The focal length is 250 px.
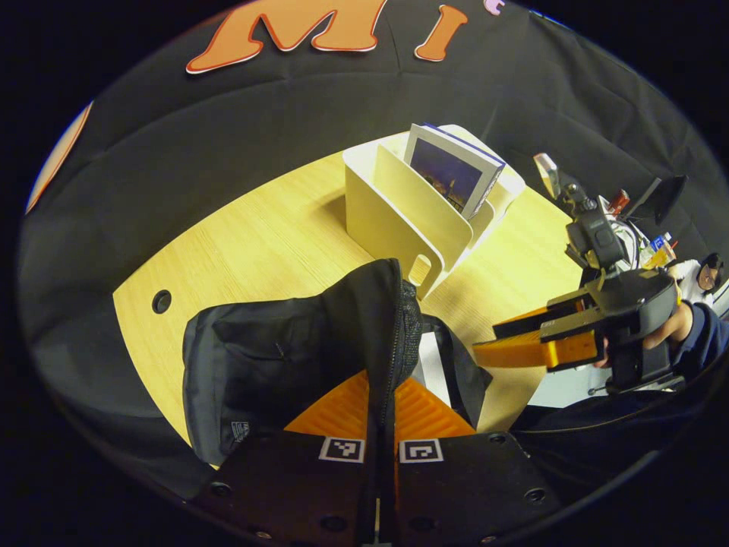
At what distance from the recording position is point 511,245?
0.48m

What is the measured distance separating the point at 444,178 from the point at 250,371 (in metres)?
0.42

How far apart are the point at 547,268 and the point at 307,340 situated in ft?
1.78

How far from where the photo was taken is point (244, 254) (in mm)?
434

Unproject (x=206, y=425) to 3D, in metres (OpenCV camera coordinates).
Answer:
(-0.210, 0.219, 0.203)

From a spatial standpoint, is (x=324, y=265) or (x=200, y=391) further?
(x=324, y=265)

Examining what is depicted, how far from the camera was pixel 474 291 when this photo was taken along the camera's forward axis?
1.364 feet

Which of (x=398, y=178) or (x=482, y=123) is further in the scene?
(x=482, y=123)

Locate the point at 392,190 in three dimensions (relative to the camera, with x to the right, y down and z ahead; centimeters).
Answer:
(4.8, -16.8, 40.7)

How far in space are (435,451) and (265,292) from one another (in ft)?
1.28

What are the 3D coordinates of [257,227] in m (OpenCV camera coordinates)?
(-0.225, -0.110, 0.470)

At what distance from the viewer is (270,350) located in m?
0.29

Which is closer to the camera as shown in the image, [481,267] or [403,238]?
[403,238]

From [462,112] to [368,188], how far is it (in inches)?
32.05

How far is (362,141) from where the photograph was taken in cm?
62.7

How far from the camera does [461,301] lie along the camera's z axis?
1.325 feet

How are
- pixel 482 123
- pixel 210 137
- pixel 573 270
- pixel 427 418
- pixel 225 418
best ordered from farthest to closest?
pixel 482 123 > pixel 573 270 > pixel 210 137 > pixel 225 418 > pixel 427 418

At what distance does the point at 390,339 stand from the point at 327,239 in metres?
0.37

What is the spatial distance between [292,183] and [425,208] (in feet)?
1.15

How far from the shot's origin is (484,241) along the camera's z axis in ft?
1.58

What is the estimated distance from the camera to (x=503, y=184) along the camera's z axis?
386mm

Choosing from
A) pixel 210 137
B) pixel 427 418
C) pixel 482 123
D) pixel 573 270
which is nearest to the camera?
pixel 427 418

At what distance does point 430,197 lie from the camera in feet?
1.14
